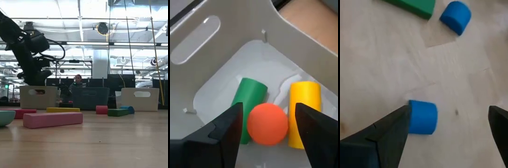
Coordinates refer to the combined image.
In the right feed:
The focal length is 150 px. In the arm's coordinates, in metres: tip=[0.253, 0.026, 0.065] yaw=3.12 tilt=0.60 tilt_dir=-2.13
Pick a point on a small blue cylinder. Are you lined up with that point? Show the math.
Small blue cylinder: at (423, 117)
Where the gripper would land, going straight down: (427, 109)
Offset right in the image ≈ -0.005 m
Offset up in the image ≈ -0.009 m
Image right, in the arm's axes = (cos(yaw), sin(yaw)) = (cos(3.12), sin(3.12)) = (-1.000, 0.022)
Image up, in the arm's axes = (-sin(yaw), cos(yaw)) = (-0.022, -1.000)
Move = offset right × image right + offset up × image up = -0.005 × (-1.000, 0.022) + (-0.009) × (-0.022, -1.000) = (0.005, 0.009) m
Goal = tip + move = (0.253, 0.026) + (0.005, 0.009) = (0.258, 0.035) m
Length of the move = √(0.005² + 0.009²) = 0.010 m
Lined up (within 0.02 m)? 0.010 < 0.02, so yes
